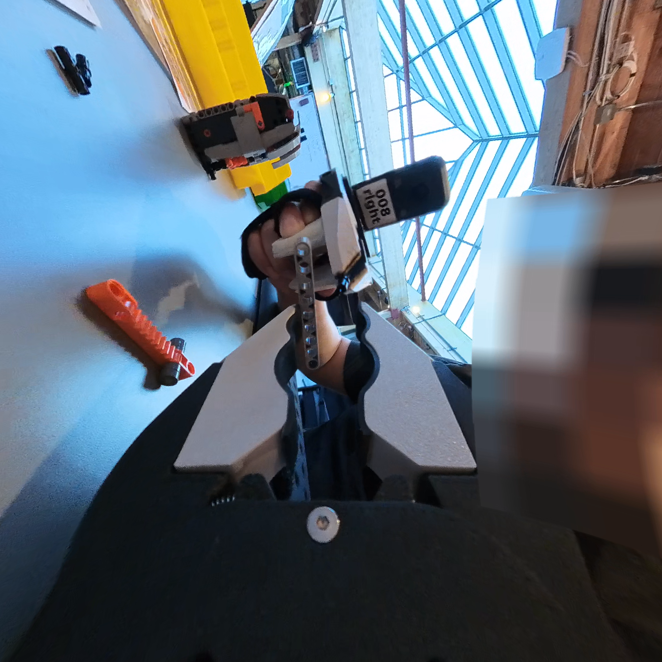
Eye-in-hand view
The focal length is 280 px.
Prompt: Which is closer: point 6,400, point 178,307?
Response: point 6,400

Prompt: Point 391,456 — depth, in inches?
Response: 3 inches

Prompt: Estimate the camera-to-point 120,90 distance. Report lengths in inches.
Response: 7 inches

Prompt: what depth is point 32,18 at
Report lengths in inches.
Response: 4 inches

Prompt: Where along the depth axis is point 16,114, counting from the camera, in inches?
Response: 4 inches

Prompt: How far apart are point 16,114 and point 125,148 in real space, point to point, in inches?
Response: 3 inches

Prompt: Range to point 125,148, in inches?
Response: 6 inches

